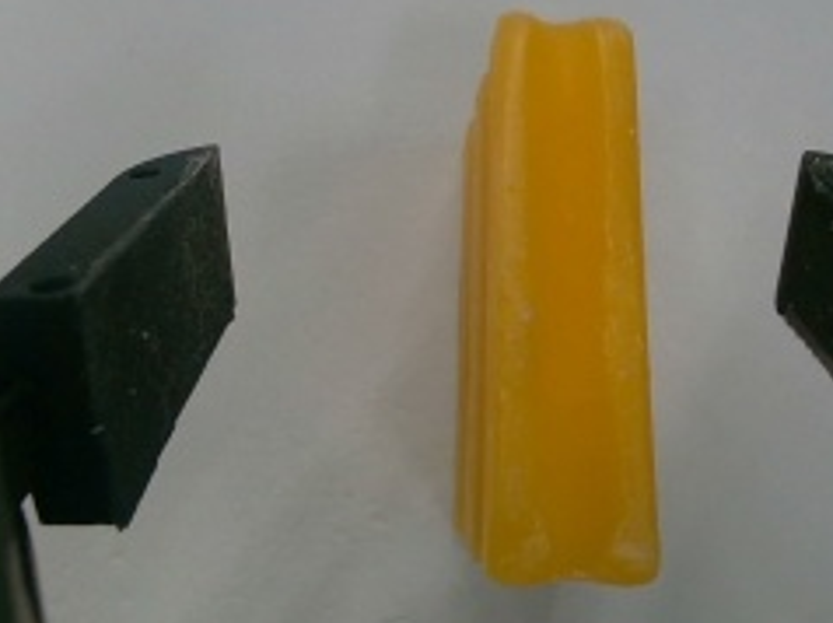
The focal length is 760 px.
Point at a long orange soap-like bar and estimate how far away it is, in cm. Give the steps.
Pixel: (554, 509)
Edges: (556, 26), (556, 579)
Span in the image = 579 - 26 = 553 px
Real span ~ 10.5 cm
Distance from the camera = focal length * real span / span in the image = 760 * 10.5 / 553 = 14.4 cm
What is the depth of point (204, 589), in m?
0.179
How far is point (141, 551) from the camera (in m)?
0.180
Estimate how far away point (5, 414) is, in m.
0.068
